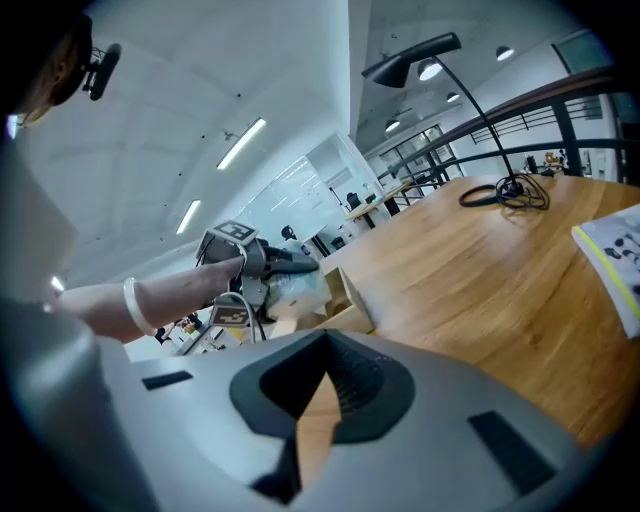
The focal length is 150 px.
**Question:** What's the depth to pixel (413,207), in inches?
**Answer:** Looks like 25.0 inches.

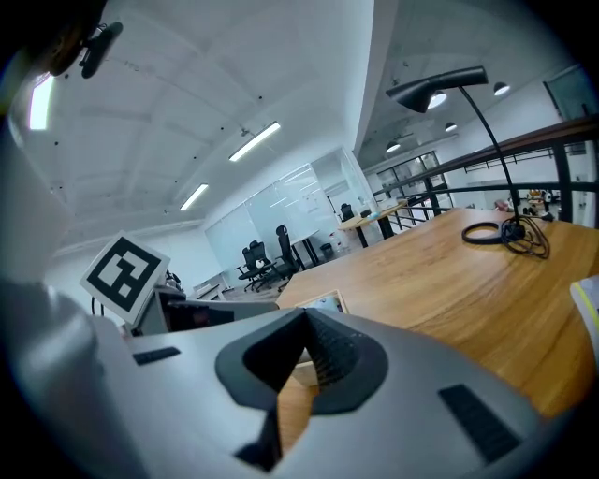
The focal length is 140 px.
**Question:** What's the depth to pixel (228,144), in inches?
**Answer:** Looks like 110.6 inches.

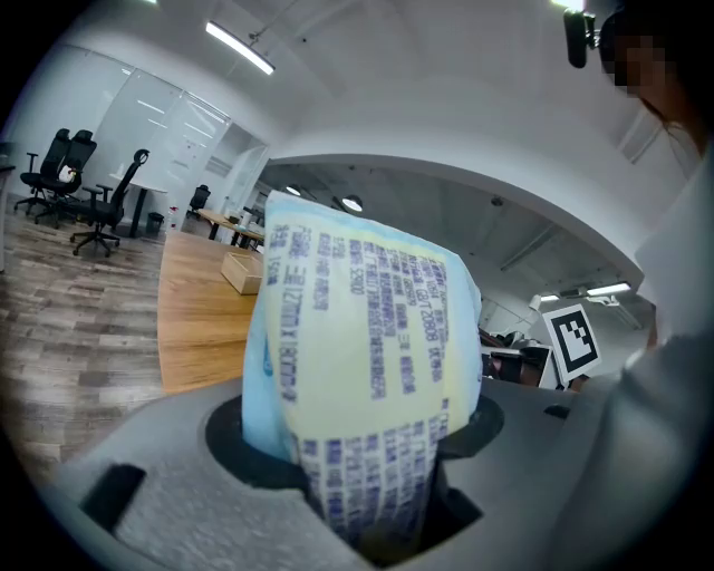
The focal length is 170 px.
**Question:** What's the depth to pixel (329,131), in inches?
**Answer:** Looks like 81.9 inches.

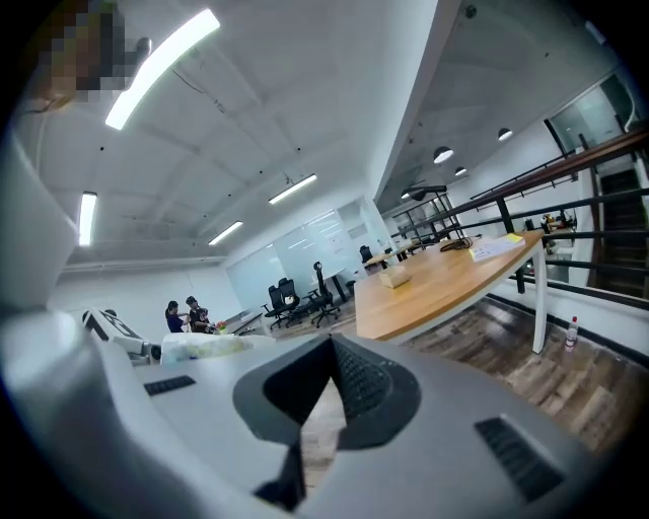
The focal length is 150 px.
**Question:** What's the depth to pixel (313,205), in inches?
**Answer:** Looks like 171.9 inches.

